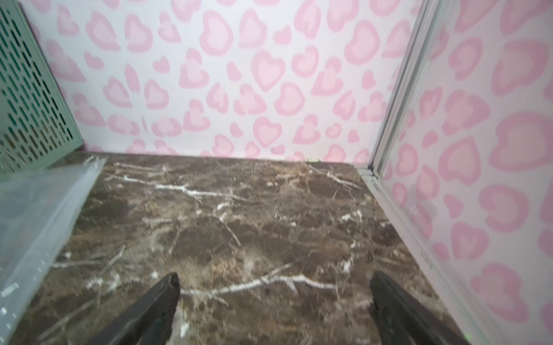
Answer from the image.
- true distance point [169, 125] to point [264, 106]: 9.4 inches.
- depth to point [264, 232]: 11.8 inches.
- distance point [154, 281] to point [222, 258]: 3.2 inches.
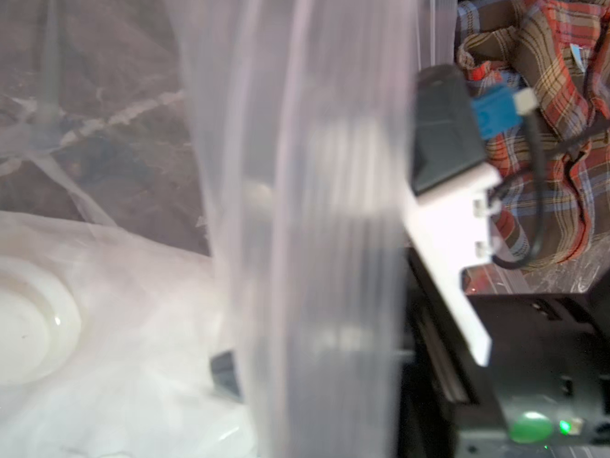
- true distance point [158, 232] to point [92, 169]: 1.8 inches.
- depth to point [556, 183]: 10.8 inches.
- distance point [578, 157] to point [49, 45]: 16.8 inches.
